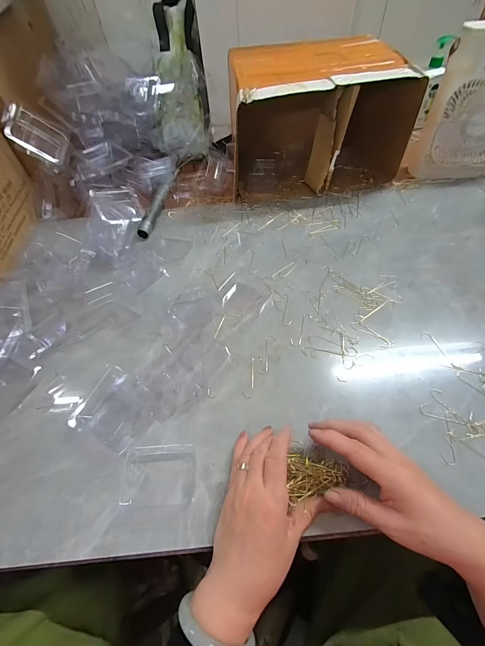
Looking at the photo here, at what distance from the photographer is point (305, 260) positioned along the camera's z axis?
519 millimetres

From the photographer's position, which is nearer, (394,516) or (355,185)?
(394,516)

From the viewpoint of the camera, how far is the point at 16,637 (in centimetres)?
30.0

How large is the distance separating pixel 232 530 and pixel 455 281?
48.9 cm

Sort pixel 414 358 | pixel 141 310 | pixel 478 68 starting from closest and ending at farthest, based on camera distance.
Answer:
pixel 414 358, pixel 141 310, pixel 478 68

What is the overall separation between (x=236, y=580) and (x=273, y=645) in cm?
84.8

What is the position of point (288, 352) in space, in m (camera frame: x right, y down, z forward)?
(0.065, 0.042, 0.406)

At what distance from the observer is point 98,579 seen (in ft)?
1.228

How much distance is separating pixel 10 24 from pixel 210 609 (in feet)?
3.109

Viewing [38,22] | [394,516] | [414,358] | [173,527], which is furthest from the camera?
[38,22]

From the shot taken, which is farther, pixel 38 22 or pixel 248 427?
pixel 38 22

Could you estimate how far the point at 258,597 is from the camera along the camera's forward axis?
23.2 centimetres

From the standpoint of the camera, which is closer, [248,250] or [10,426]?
[10,426]

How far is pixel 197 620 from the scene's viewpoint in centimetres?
22.8

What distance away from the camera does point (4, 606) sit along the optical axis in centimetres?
32.5

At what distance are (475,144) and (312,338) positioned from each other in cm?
64.7

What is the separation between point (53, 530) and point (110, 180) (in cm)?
63.7

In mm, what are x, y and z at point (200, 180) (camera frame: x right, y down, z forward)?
(-103, -349, 704)

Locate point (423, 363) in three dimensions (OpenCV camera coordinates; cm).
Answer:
(24.3, 5.4, 38.5)

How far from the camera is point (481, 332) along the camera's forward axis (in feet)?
1.348

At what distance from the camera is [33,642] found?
305mm

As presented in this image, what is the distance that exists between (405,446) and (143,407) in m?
0.315

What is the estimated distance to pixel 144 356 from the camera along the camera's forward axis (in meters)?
0.416
